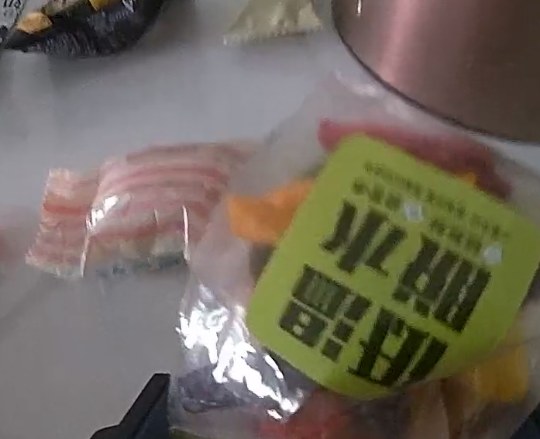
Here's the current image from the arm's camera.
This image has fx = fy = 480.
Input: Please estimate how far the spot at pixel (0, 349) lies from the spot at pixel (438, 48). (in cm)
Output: 17.4
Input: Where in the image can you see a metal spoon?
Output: No metal spoon visible.
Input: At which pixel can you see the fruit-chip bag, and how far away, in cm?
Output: (392, 292), 7.2 cm
